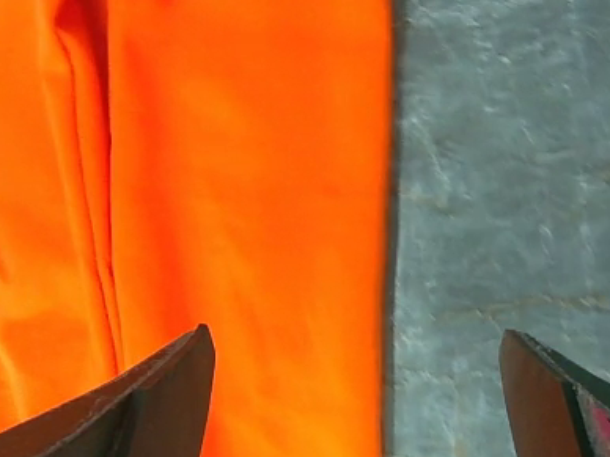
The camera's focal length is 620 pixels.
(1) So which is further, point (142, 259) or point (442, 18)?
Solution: point (142, 259)
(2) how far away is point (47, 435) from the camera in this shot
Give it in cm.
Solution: roughly 8.8 cm
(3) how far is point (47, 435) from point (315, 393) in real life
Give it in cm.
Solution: roughly 15.0 cm
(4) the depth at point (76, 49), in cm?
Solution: roughly 23.9 cm
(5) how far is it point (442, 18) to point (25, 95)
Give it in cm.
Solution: roughly 16.4 cm
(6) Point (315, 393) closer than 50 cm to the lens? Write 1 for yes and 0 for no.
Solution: 1
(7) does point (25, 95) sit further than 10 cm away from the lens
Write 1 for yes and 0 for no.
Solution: 1
